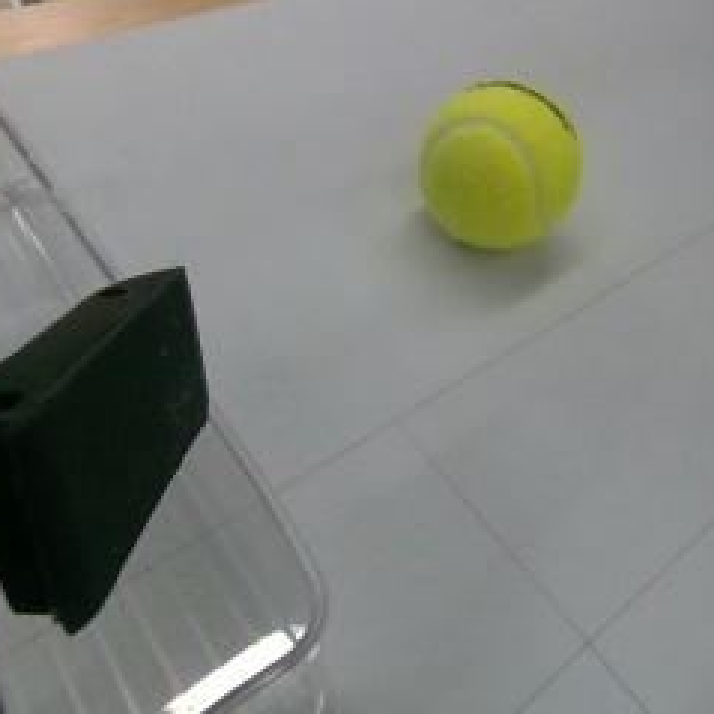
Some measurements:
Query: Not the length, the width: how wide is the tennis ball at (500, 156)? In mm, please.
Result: 61
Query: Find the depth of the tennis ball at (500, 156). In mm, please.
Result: 234
